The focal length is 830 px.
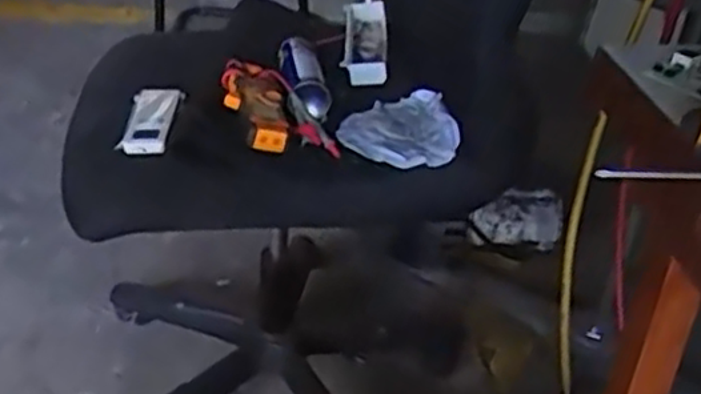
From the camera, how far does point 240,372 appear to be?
50.46 inches

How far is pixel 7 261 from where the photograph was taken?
5.215 feet

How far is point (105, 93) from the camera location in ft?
3.46

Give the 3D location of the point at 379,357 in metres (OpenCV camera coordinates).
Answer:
(0.048, 0.271, 1.391)

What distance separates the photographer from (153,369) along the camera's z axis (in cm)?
133.7

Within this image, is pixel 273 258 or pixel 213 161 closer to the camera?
pixel 213 161

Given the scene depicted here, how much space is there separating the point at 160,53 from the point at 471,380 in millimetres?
714

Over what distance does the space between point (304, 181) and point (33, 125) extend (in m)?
1.32

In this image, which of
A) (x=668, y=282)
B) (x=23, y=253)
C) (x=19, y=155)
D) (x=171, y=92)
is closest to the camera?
(x=668, y=282)

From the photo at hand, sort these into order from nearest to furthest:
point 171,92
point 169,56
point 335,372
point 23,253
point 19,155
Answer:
point 171,92 → point 169,56 → point 335,372 → point 23,253 → point 19,155

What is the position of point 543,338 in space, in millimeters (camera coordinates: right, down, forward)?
(330, 243, 1416)

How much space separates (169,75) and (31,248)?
70.4cm

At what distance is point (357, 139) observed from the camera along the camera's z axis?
95.8 cm

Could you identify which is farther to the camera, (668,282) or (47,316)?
(47,316)

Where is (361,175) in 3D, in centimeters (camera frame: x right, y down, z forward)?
(1.3, -2.4, 92.1)

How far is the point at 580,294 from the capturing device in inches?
60.96

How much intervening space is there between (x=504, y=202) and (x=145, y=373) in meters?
0.78

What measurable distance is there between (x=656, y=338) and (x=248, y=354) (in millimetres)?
731

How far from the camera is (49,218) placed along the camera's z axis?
1.65 meters

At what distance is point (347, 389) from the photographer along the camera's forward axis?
4.385 ft

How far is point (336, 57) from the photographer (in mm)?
1137

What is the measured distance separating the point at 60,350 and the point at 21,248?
0.31 metres
